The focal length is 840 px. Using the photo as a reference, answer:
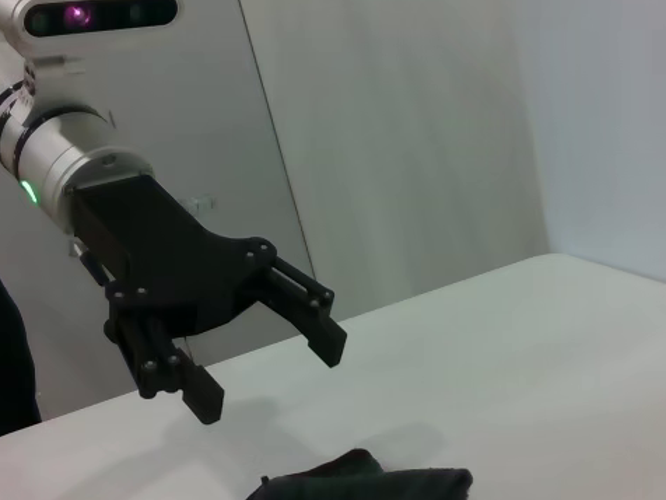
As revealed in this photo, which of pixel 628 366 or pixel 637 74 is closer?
pixel 628 366

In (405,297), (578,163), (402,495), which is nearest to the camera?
(402,495)

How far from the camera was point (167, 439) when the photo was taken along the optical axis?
0.665 m

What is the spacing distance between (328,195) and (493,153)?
2.428 feet

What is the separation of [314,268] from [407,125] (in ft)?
2.584

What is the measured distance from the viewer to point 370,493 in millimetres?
457

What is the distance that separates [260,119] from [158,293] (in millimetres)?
1661

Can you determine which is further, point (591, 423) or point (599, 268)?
point (599, 268)

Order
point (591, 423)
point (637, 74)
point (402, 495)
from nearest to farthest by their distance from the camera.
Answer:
point (402, 495)
point (591, 423)
point (637, 74)

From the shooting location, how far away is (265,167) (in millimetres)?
2068

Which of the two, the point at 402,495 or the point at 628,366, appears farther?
the point at 628,366

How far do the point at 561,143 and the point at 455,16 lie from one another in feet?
1.450

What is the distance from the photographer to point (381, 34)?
4.649 ft

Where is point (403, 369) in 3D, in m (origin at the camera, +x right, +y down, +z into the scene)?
(0.057, 0.096, 0.681)

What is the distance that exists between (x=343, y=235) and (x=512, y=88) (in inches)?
32.68

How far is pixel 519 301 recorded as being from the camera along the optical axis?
76.2cm

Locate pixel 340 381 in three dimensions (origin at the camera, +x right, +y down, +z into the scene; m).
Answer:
(0.006, 0.108, 0.688)

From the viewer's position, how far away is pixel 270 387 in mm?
709

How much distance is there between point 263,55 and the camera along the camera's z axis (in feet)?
6.640

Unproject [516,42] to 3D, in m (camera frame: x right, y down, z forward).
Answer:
(0.181, -0.204, 0.839)

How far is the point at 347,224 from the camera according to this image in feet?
6.034

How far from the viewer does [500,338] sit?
69.9 cm

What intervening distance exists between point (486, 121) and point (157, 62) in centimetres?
101.0
